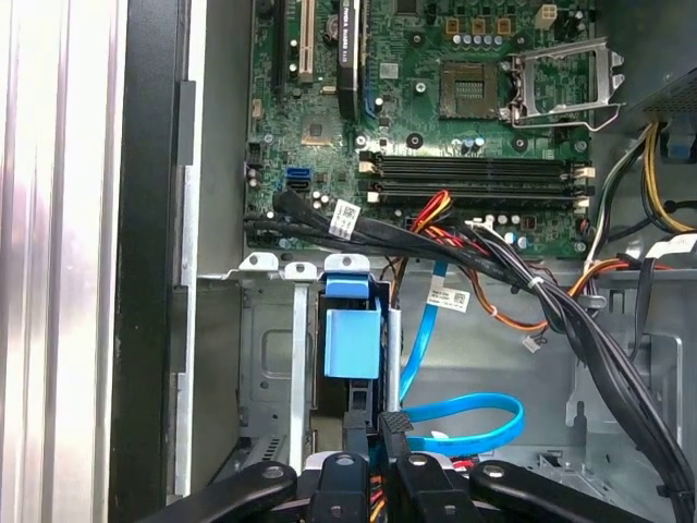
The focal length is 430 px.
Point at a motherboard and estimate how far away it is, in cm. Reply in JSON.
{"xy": [467, 109], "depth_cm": 30.8}
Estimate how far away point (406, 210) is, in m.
0.30
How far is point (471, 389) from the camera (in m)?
0.32
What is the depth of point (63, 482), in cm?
32.9
